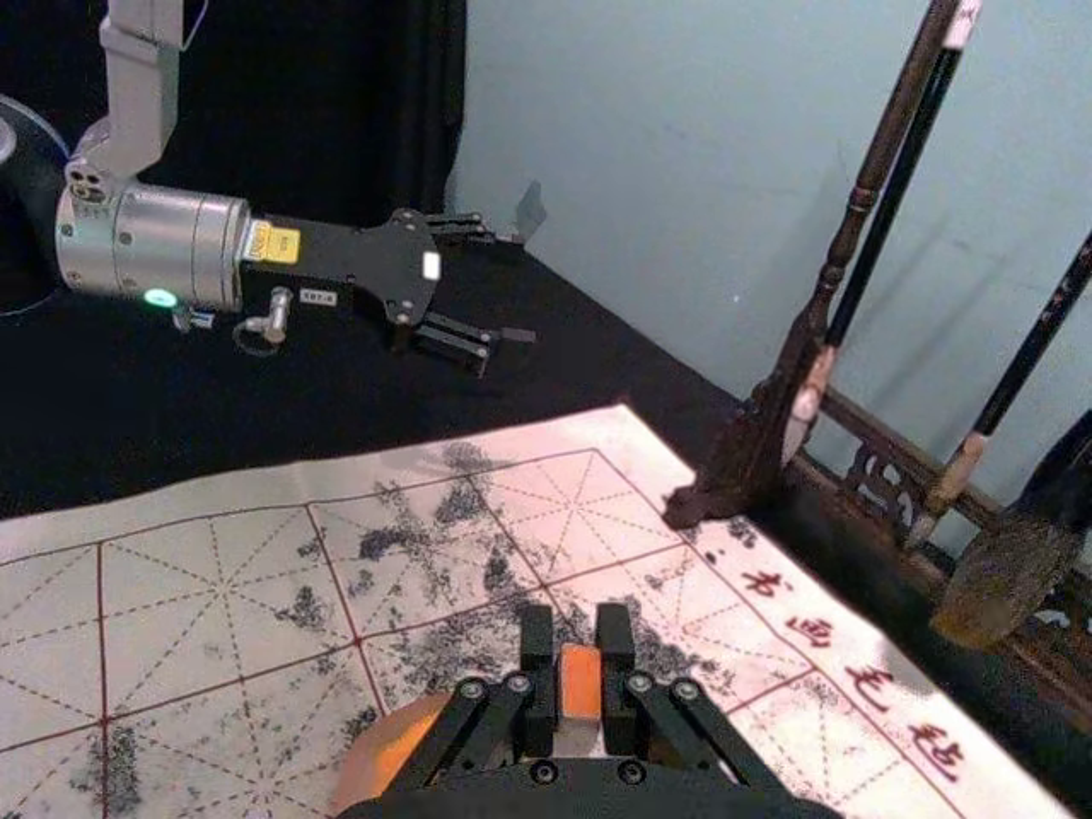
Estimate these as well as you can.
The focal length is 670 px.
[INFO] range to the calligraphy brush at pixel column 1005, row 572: 0.254 meters
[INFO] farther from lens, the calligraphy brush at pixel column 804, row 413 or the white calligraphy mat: the calligraphy brush
